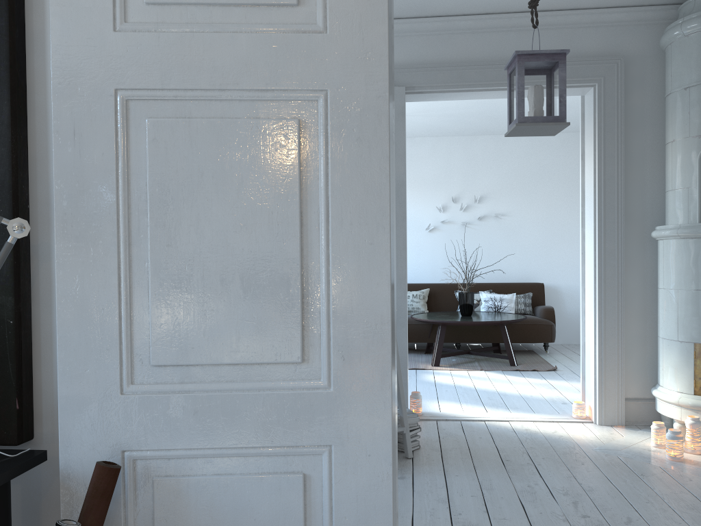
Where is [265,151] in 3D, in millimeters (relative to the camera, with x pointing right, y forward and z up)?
(-169, 1214, 246)

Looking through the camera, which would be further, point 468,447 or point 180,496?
point 468,447

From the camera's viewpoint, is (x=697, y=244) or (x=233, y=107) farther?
(x=697, y=244)

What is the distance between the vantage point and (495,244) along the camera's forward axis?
815cm

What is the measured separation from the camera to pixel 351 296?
4.03 ft

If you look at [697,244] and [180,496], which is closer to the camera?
[180,496]

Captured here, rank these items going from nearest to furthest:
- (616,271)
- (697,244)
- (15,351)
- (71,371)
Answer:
(71,371)
(15,351)
(697,244)
(616,271)

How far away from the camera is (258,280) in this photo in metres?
1.22

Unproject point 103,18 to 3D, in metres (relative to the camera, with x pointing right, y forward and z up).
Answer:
(-0.48, 1.19, 0.50)

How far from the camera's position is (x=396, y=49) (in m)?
4.29

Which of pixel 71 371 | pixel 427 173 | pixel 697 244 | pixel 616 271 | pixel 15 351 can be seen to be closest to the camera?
pixel 71 371

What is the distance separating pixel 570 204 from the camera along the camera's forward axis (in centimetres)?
804

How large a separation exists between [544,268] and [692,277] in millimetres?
4491

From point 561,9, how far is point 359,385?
3.74 m

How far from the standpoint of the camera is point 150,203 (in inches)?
47.4

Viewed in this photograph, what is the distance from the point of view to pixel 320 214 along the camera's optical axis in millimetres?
1227

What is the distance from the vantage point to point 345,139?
1222mm

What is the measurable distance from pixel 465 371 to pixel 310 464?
517cm

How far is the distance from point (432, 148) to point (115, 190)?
7.35 meters

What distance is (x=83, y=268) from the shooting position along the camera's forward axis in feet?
3.94

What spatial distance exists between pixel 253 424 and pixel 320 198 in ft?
1.56

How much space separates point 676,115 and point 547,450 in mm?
2218

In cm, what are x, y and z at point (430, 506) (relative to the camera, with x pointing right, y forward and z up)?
(37, 282, -108)
